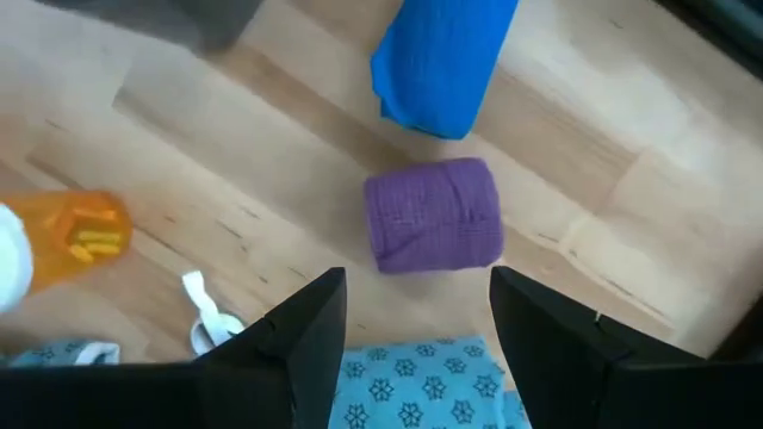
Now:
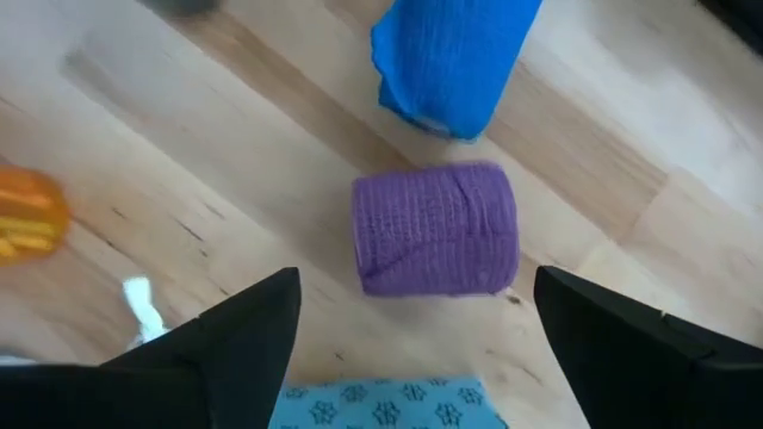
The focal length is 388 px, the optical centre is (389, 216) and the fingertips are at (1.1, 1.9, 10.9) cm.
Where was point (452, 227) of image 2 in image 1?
[447, 217]
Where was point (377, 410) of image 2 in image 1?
[397, 365]
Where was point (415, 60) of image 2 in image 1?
[407, 82]
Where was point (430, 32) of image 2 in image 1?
[418, 60]
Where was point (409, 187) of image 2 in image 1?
[410, 184]
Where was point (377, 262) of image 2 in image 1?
[388, 247]
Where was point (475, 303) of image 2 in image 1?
[471, 272]
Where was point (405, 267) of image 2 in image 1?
[411, 250]
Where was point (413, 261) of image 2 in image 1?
[417, 245]
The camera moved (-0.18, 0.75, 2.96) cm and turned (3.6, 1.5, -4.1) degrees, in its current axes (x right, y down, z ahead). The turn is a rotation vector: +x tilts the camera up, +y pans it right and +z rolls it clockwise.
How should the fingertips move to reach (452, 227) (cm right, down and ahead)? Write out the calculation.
Same point in image 1: (447, 217)
Lens distortion: small
Without the rotation = (447, 217) rotated by (-3.6, -1.5, 4.1) degrees = (436, 245)
Shift in y = 245 - 227 = 18 px
Pixels from centre = 245 - 216 = 29 px
Depth = (focal length × move down - pixels from centre × move ahead) / shift = (388 × 0.75 - 29 × 2.96) / 18 = (291 - 85.84) / 18 = 205.16 / 18 = 11.4 cm
Right of the camera = (x - centre x) × depth / focal length = (452 - 389) × 11.4 / 388 = 1.9 cm
Down from the camera = (y - centre y) × depth / focal length = (227 - 216) × 11.4 / 388 = 0.3 cm
From the fingertips = (right, down, depth) - fingertips = (1.9, 0.3, 11.4) - (1.1, 1.9, 10.9) = (0.8, -1.6, 0.5) cm
Would the fingertips close on that exact spot? maybe
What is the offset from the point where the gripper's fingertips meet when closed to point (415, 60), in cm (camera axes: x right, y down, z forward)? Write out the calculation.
Same point in image 1: (407, 82)
Lens distortion: small
Without the rotation = (407, 82) rotated by (-3.6, -1.5, 4.1) degrees = (405, 110)
Shift in y = 110 - 60 = 50 px
Pixels from centre = 110 - 216 = -106 px
Depth = (focal length × move down - pixels from centre × move ahead) / shift = (388 × 0.75 - (-106) × 2.96) / 50 = (291 - (-313.76)) / 50 = 604.76 / 50 = 12.1 cm
Right of the camera = (x - centre x) × depth / focal length = (415 - 389) × 12.1 / 388 = 0.8 cm
Down from the camera = (y - centre y) × depth / focal length = (60 - 216) × 12.1 / 388 = -4.9 cm
From the fingertips = (right, down, depth) - fingertips = (0.8, -4.9, 12.1) - (1.1, 1.9, 10.9) = (-0.3, -6.8, 1.2) cm
Would the fingertips close on that exact spot? no
